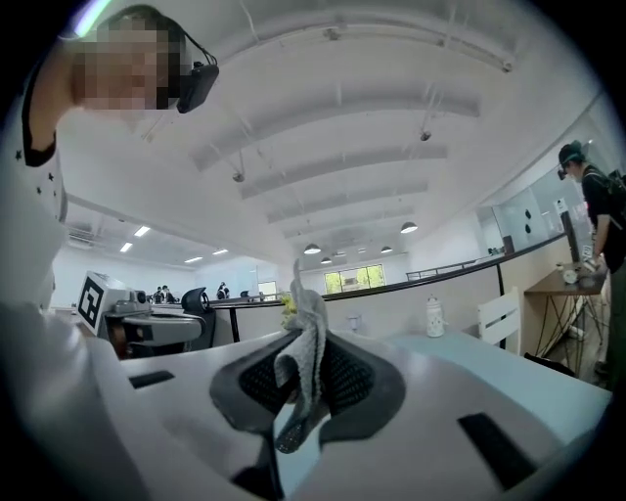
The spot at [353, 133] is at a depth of 228.5 centimetres.
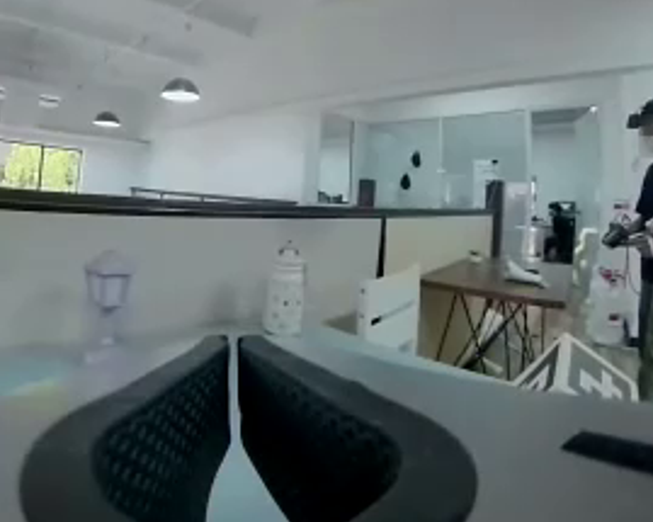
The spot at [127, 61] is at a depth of 443.1 centimetres.
